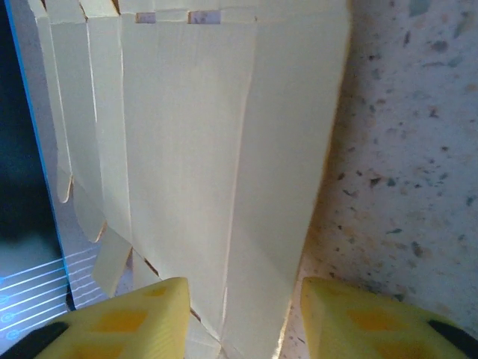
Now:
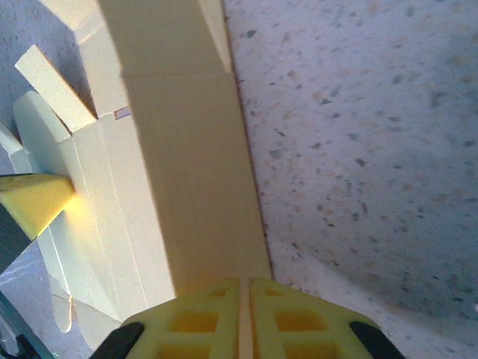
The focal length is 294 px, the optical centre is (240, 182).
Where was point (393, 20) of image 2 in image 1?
out of view
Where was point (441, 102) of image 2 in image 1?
out of view
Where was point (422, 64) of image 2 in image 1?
out of view
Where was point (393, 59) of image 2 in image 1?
out of view
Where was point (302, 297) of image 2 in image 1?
on the gripper
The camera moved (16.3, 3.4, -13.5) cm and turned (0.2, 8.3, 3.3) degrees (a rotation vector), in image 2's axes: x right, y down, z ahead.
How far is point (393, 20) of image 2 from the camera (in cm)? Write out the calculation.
Same point in image 1: out of view, so can't triangulate
Estimated depth ≈ 6.9 cm
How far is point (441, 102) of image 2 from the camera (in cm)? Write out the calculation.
Same point in image 1: out of view, so can't triangulate
Estimated depth ≈ 6.7 cm
